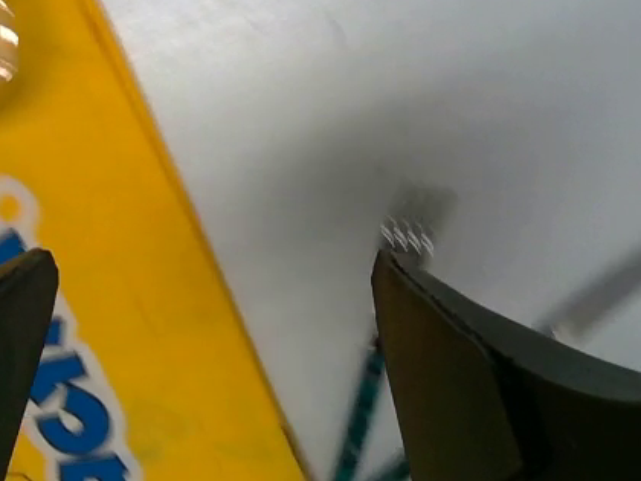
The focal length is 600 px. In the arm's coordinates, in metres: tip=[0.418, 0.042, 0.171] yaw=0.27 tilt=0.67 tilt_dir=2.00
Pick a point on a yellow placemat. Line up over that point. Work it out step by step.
Yellow placemat: pixel (154, 454)
Where the gripper would land: (266, 161)
Error right in the image: about -0.063 m
Error up in the image: about -0.178 m
Image right, in the arm's axes = (cos(yaw), sin(yaw)) = (cos(0.27), sin(0.27)) = (0.964, 0.267)
Image up, in the arm's axes = (-sin(yaw), cos(yaw)) = (-0.267, 0.964)
Move = error right * image right + error up * image up = -0.063 * (0.964, 0.267) + (-0.178) * (-0.267, 0.964) = (-0.013, -0.188) m
Goal = tip + move = (0.418, 0.042) + (-0.013, -0.188) = (0.405, -0.146) m
Length of the move = sqrt((-0.013)^2 + (-0.188)^2) = 0.188 m
Lined up already (within 0.02 m)? 0.188 >= 0.02, so no
